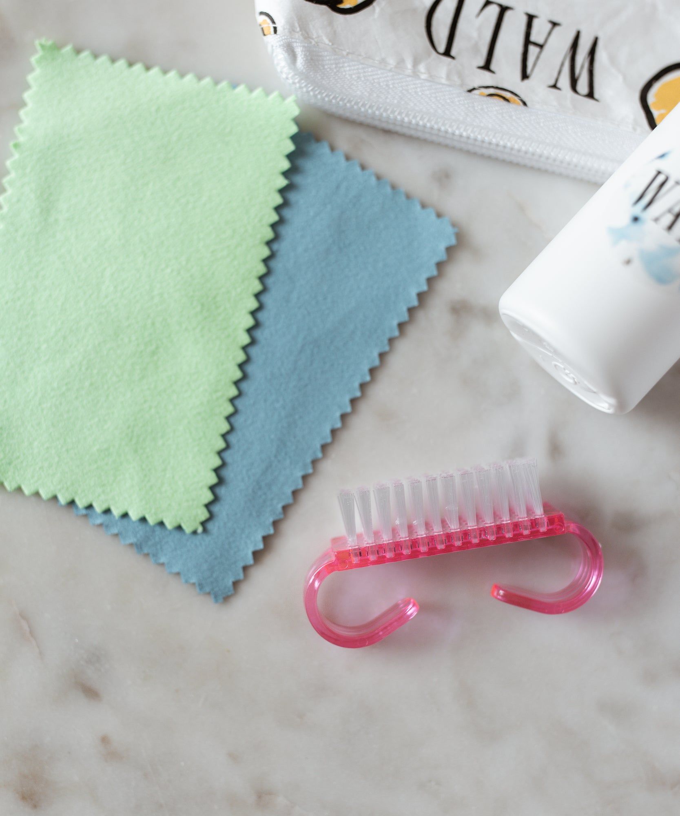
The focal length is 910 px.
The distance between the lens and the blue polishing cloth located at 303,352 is 205 mm.
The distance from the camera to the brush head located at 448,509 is 194 mm.
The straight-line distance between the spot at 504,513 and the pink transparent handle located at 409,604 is 29 mm.
